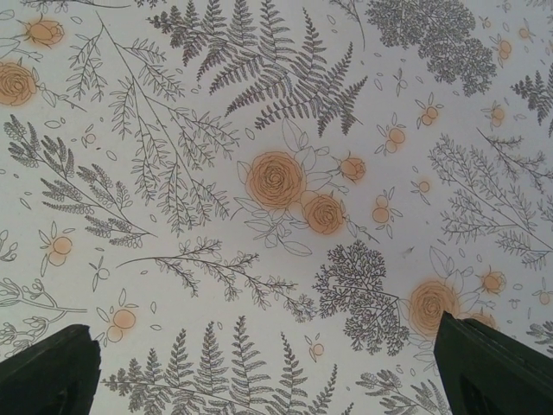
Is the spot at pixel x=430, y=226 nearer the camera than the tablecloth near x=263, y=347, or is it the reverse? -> the tablecloth near x=263, y=347
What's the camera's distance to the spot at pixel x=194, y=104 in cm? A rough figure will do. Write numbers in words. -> twenty-five centimetres
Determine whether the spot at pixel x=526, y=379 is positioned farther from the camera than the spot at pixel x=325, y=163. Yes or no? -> no
